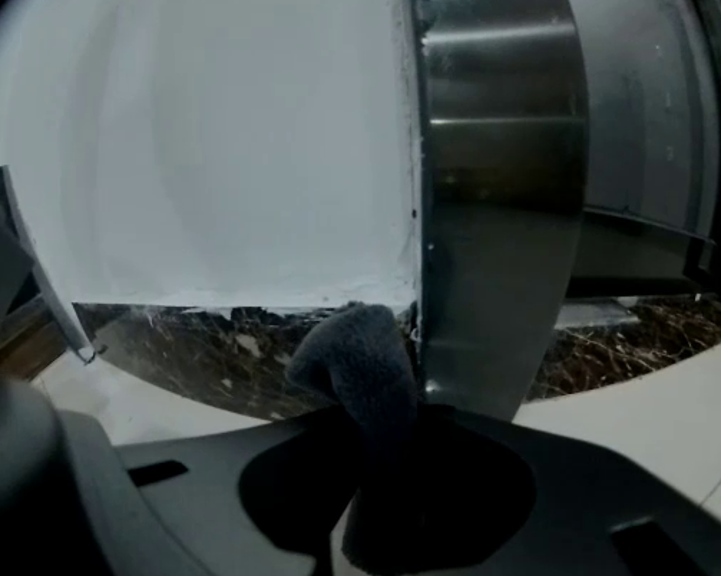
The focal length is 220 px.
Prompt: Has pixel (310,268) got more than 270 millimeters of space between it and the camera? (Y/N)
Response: N.

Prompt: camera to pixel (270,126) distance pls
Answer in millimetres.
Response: Roughly 92 millimeters.

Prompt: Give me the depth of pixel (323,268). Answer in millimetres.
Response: Estimated at 120 millimeters.

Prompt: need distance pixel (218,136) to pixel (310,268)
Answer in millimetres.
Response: Approximately 92 millimeters.

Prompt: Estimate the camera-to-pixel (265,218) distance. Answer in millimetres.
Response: 115 millimeters from the camera.

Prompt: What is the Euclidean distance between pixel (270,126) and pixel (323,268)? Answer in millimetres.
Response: I'd say 79 millimeters.

